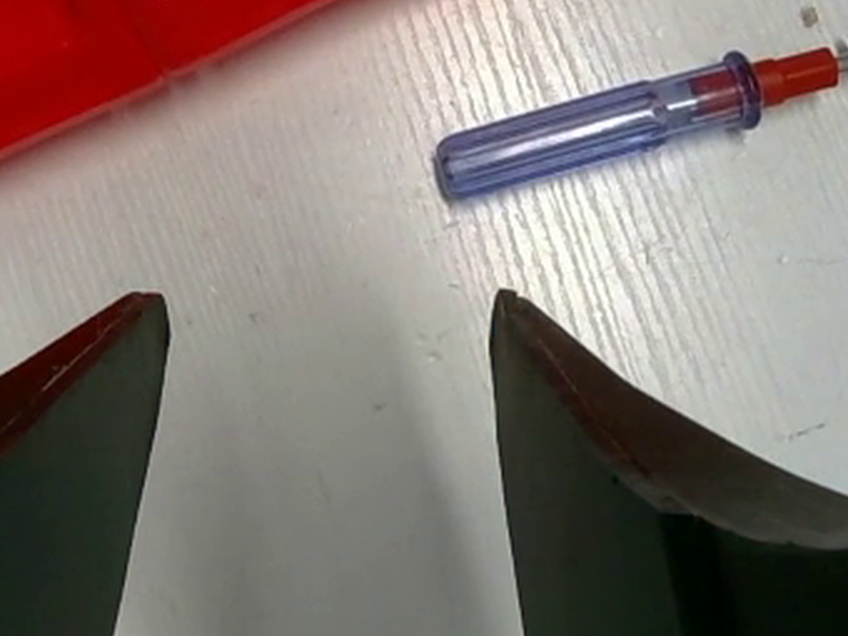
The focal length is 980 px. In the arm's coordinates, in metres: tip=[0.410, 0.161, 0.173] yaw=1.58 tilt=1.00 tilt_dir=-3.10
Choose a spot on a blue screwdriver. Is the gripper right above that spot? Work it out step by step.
Blue screwdriver: pixel (589, 125)
Spot straight below the gripper: (373, 319)
Error right in the image ≈ 0.065 m
Error up in the image ≈ 0.057 m
Image right, in the arm's axes = (cos(yaw), sin(yaw)) = (cos(1.58), sin(1.58)) = (-0.009, 1.000)
Image up, in the arm's axes = (-sin(yaw), cos(yaw)) = (-1.000, -0.009)
Move = error right · image right + error up · image up = 0.065 · (-0.009, 1.000) + 0.057 · (-1.000, -0.009) = (-0.058, 0.064) m
Goal = tip + move = (0.410, 0.161) + (-0.058, 0.064) = (0.352, 0.225) m
Distance to move = √((-0.058)² + 0.064²) = 0.086 m
Lined up (within 0.02 m)? 0.086 ≥ 0.02, so no
